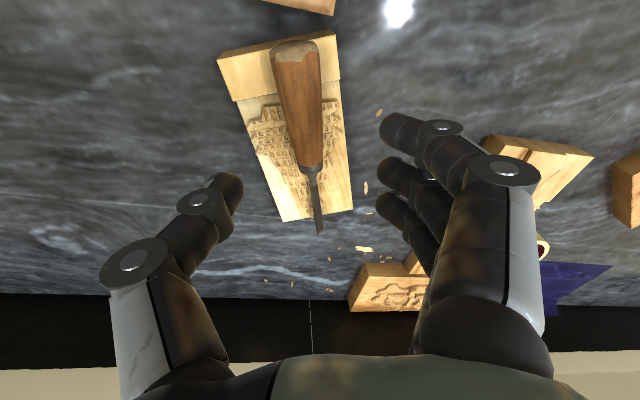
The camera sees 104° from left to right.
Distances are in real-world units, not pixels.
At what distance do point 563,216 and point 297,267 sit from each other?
1.412 ft

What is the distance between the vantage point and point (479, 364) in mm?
34

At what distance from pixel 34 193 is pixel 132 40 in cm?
22.1

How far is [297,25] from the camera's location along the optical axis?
200 millimetres

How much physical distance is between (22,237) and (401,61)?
48.9 centimetres

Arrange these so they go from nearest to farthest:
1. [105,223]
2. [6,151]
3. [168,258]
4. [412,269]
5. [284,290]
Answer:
1. [168,258]
2. [6,151]
3. [105,223]
4. [412,269]
5. [284,290]

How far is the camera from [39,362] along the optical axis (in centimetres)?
33.7

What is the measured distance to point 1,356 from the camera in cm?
33.3

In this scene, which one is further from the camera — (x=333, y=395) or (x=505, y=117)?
(x=505, y=117)

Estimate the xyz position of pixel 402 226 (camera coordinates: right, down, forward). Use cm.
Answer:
(4.3, 1.4, 13.2)

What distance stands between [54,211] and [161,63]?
238mm

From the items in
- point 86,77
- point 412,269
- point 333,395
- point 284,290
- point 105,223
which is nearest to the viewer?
point 333,395

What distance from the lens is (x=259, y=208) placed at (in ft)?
1.062

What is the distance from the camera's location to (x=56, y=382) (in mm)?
327

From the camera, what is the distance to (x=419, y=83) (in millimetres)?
239

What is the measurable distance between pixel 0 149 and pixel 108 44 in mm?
166

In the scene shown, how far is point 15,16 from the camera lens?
0.180 metres

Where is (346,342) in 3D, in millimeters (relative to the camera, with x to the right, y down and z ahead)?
(47, 253, 447)

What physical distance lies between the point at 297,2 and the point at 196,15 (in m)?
0.085

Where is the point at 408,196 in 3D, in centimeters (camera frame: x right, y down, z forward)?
(4.2, -0.2, 12.0)

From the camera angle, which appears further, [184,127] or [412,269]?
[412,269]

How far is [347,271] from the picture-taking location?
44.0 centimetres

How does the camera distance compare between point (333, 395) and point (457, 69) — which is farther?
point (457, 69)
